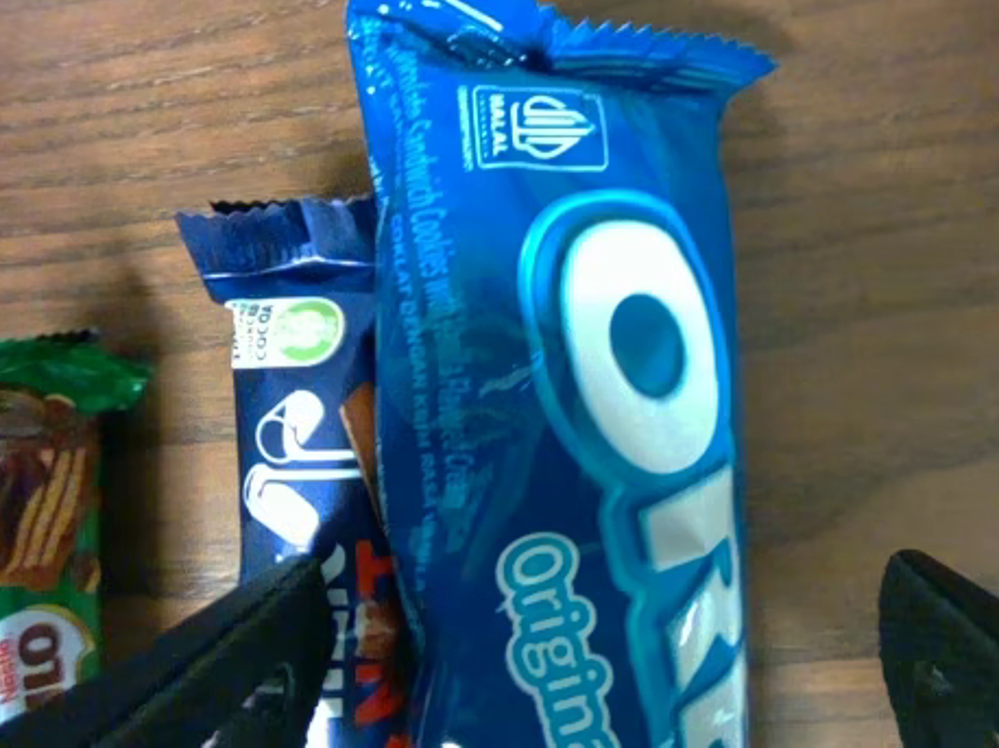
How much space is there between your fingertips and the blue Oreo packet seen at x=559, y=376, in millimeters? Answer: approx. 36 mm
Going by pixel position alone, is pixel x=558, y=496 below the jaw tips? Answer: no
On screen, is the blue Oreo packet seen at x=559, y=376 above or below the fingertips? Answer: above
